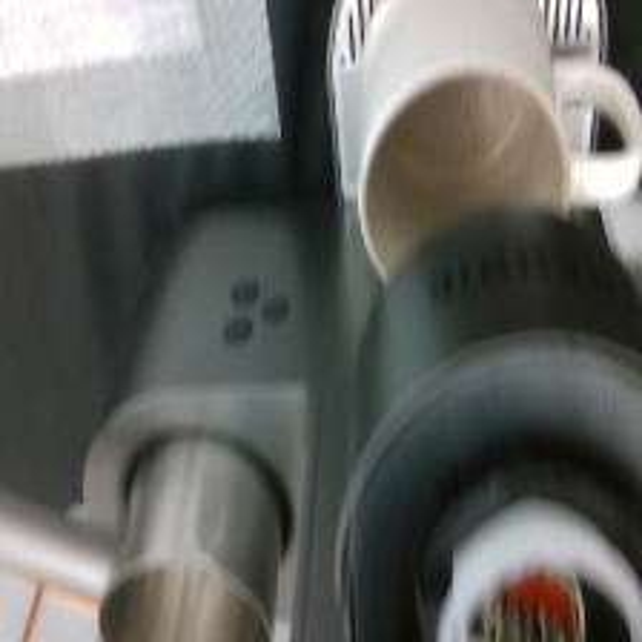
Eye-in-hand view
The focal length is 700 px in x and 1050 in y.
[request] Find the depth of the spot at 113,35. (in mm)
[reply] Approx. 423 mm
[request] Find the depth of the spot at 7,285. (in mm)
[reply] Approx. 515 mm
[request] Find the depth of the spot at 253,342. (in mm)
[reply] Approx. 373 mm
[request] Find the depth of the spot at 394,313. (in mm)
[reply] Approx. 218 mm
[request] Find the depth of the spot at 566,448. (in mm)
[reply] Approx. 184 mm
